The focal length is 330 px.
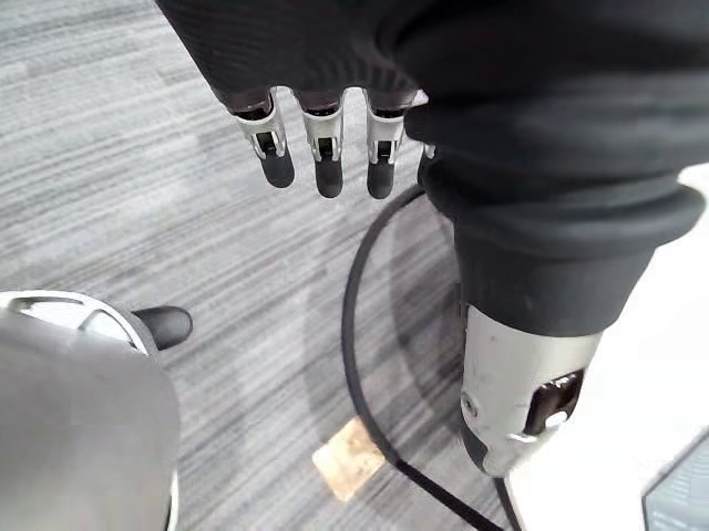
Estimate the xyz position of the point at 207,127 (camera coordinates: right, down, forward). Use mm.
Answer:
(-271, -257, 582)

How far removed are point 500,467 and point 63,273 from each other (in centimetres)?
61.0

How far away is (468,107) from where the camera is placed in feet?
0.184

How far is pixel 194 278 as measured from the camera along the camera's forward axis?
551 millimetres

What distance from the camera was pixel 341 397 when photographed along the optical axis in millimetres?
640

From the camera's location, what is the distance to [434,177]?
0.239 feet

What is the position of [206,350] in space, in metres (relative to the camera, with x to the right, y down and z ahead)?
(-0.258, 0.123, 0.551)

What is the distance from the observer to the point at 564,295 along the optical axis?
0.064 meters

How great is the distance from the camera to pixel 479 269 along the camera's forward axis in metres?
0.072

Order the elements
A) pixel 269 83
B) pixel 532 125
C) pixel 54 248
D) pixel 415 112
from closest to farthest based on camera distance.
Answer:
pixel 532 125
pixel 415 112
pixel 269 83
pixel 54 248

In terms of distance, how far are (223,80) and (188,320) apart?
0.520 m

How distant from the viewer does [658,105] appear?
45 millimetres

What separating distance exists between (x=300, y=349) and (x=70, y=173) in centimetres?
44.6

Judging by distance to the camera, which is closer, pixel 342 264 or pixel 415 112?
pixel 415 112

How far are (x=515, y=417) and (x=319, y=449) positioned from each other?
2.014ft

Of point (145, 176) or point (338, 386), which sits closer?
point (145, 176)

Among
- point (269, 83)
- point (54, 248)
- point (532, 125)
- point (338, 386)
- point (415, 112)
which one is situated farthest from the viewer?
point (338, 386)

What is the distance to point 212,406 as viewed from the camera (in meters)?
0.548

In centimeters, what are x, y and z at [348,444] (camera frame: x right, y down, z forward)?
(-2.9, 32.0, 63.6)

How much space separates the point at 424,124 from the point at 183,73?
682 millimetres

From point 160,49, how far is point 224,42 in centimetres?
66.8

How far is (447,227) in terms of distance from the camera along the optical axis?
0.789 meters
